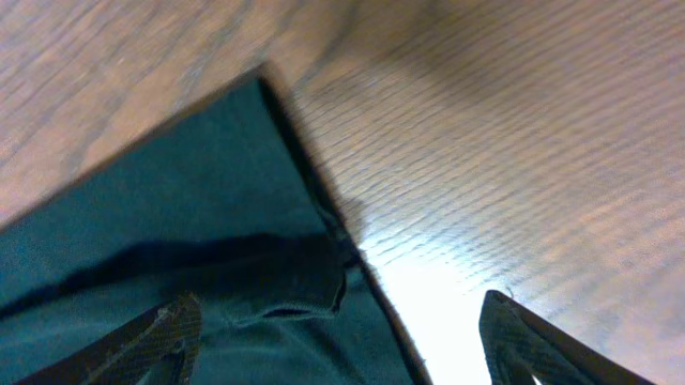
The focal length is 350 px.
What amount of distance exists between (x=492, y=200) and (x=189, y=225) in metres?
0.154

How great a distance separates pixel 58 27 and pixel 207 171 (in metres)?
0.107

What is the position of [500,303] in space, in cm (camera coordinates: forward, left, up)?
(8.6, -4.0, -2.8)

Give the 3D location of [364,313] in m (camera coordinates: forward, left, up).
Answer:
(0.178, -0.013, -0.063)

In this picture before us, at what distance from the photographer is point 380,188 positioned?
170mm

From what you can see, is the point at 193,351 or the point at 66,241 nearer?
the point at 193,351

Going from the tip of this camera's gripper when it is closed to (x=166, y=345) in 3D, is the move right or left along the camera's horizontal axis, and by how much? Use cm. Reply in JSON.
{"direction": "left", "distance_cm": 3.9}

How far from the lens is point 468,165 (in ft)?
0.527

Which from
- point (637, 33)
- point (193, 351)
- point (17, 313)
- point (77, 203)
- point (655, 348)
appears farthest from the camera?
point (17, 313)

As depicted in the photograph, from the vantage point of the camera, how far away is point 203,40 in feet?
0.545

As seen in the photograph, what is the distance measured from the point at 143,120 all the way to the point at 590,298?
24.1 cm

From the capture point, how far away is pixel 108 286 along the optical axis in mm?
197

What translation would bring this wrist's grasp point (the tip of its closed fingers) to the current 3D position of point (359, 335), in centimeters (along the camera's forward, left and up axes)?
(8.7, -1.1, -4.1)

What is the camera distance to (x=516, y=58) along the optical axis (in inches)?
5.79

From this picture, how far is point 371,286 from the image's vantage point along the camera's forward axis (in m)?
0.183

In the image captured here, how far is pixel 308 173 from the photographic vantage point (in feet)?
0.570

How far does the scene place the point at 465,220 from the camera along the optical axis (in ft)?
0.547

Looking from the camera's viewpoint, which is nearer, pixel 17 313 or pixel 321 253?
pixel 321 253

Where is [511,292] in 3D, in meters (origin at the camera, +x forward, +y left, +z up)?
(0.171, -0.085, -0.050)

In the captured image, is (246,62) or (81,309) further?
(81,309)

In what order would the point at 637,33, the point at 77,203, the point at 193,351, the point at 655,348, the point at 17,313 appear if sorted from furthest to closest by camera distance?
1. the point at 17,313
2. the point at 77,203
3. the point at 655,348
4. the point at 637,33
5. the point at 193,351

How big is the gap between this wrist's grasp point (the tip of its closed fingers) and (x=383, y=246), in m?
0.085

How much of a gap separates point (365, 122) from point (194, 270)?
0.389 feet

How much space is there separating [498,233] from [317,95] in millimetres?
108

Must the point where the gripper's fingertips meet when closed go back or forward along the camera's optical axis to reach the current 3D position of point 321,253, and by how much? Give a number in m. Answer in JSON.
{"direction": "forward", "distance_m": 0.079}

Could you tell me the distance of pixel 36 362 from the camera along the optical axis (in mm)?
221

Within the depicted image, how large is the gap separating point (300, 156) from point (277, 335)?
0.099m
